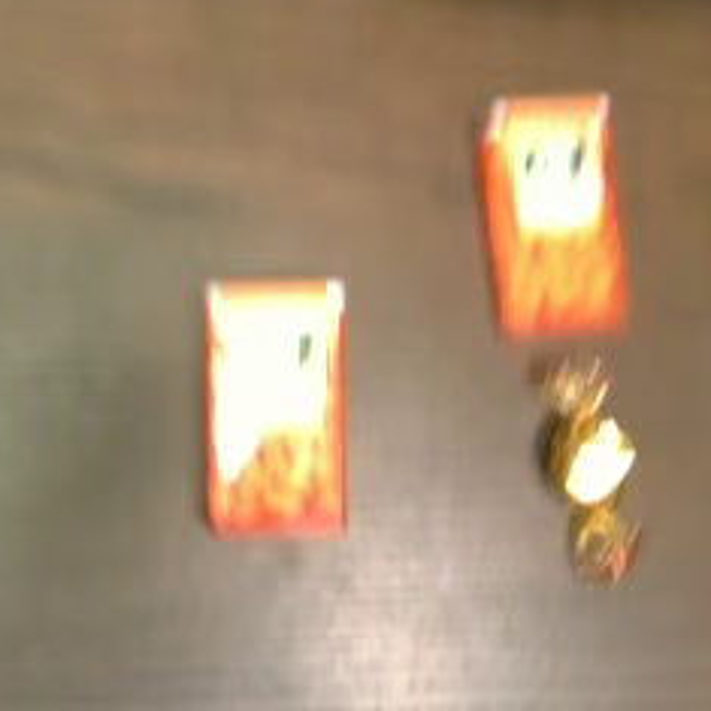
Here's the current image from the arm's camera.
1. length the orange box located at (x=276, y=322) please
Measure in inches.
I make the orange box located at (x=276, y=322) about 2.8 inches.
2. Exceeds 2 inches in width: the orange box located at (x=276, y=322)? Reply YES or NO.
NO
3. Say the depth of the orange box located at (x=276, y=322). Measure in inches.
11.1 inches from the camera.
